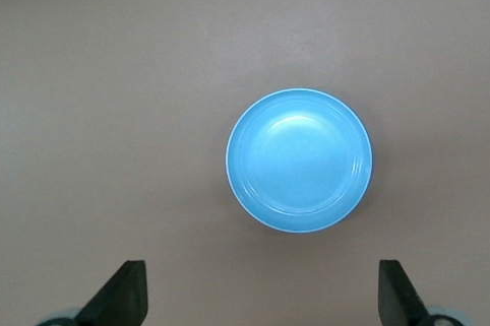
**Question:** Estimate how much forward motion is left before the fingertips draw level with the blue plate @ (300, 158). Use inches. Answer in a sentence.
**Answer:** The axial distance from the jaws to the blue plate @ (300, 158) is 15 in.

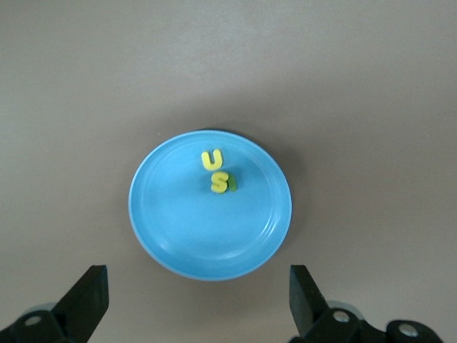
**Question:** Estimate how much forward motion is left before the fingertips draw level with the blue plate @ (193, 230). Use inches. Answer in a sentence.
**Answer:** The axial distance from the jaws to the blue plate @ (193, 230) is 9 in.

